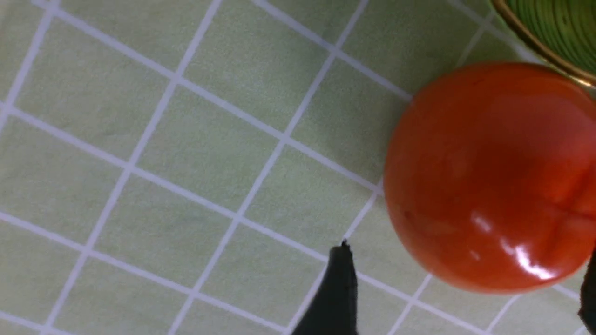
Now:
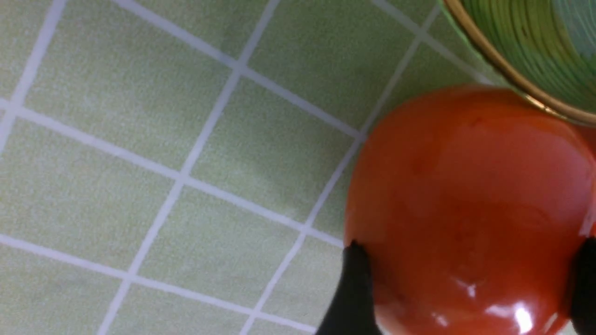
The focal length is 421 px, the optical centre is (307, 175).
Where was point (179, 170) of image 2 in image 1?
[283, 132]
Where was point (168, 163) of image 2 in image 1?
[277, 125]
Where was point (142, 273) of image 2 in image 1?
[250, 213]
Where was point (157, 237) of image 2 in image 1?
[263, 185]
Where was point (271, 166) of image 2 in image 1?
[354, 132]
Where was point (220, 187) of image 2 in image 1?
[314, 147]
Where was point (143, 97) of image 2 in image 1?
[263, 73]
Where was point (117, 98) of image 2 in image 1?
[245, 73]
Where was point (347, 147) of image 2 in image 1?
hidden
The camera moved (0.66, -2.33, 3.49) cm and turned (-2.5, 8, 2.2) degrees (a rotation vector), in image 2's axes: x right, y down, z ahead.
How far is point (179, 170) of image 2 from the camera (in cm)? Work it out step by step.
Match in image 1: (283, 132)
Lens distortion: small
With the camera's turn undone = (283, 132) rotated by (2.5, -8, -2.2) degrees = (221, 114)
Shift in y = 114 - 170 = -56 px
Pixels from centre = 114 - 175 = -61 px
Depth = (focal length × move down - pixels from centre × move ahead) / shift = (421 × (-2.33) - (-61) × 3.49) / (-56) = (-980.93 - (-212.89)) / (-56) = -768.04 / (-56) = 13.7 cm
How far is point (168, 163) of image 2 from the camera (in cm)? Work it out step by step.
Match in image 1: (277, 125)
Lens distortion: small
With the camera's turn undone = (277, 125) rotated by (2.5, -8, -2.2) degrees = (214, 107)
Shift in y = 107 - 163 = -56 px
Pixels from centre = 107 - 175 = -68 px
Depth = (focal length × move down - pixels from centre × move ahead) / shift = (421 × (-2.33) - (-68) × 3.49) / (-56) = (-980.93 - (-237.32)) / (-56) = -743.61 / (-56) = 13.3 cm
